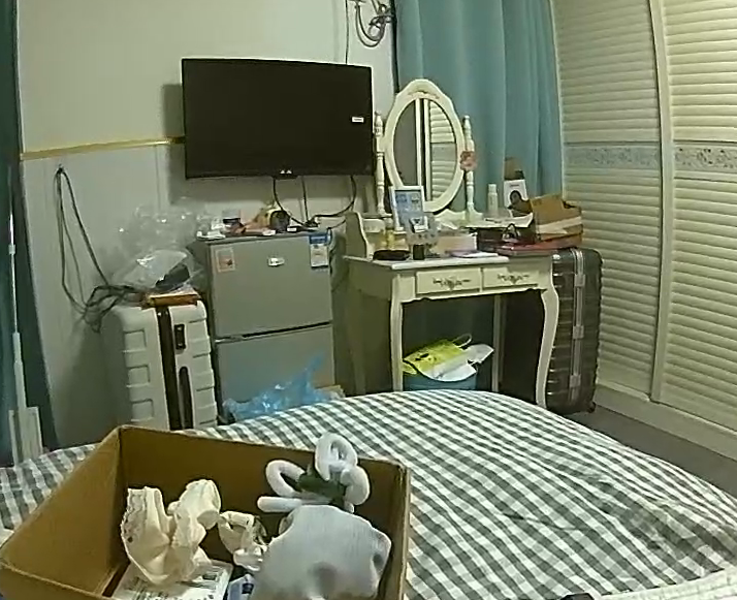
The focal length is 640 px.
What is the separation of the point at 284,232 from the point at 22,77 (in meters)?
1.056

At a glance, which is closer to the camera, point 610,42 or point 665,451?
point 665,451

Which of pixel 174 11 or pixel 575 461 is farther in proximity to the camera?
pixel 174 11

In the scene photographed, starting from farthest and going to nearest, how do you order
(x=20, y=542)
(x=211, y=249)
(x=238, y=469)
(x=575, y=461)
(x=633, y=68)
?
(x=633, y=68)
(x=211, y=249)
(x=575, y=461)
(x=238, y=469)
(x=20, y=542)

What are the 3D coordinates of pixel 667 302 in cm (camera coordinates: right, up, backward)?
(121.4, 3.2, -238.3)

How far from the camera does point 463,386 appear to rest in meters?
2.264

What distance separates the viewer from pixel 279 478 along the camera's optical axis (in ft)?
1.361

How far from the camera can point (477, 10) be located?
2552 millimetres

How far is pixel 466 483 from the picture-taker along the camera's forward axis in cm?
58.3

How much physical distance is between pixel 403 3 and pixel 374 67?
0.321 m

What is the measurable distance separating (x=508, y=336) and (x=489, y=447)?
204.4 centimetres

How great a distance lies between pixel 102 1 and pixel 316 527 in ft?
7.088

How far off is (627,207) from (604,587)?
7.799 feet

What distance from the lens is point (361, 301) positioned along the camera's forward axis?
224.3 cm

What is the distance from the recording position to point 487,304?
2643 mm

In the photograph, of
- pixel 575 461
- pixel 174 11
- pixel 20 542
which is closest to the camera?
pixel 20 542

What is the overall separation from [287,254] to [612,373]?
5.192 ft

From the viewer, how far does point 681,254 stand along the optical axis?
2296 millimetres

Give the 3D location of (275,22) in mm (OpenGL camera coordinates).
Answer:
(-314, 1058, -2223)

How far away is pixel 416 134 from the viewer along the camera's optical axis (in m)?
2.478

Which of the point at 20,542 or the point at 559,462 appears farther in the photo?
the point at 559,462

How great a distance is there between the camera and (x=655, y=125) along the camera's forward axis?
7.661 ft

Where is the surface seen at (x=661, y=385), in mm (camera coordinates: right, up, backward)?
(1223, -308, -2428)
